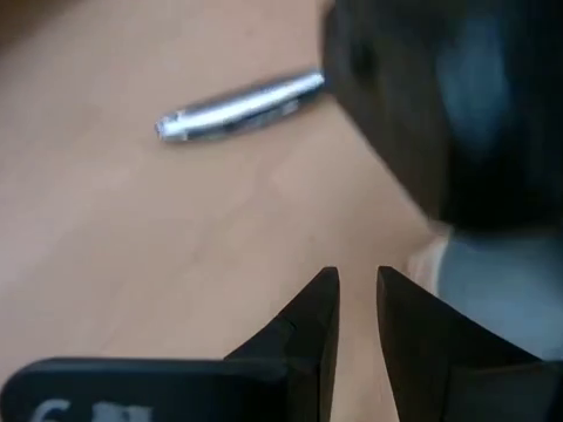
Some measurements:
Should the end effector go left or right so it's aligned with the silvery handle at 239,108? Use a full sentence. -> Relative to my fingers, the silvery handle at 239,108 is on my left.
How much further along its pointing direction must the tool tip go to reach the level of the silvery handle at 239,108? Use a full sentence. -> In the pointing direction, the distance still to close between the jaws and the silvery handle at 239,108 is 9.7 centimeters.
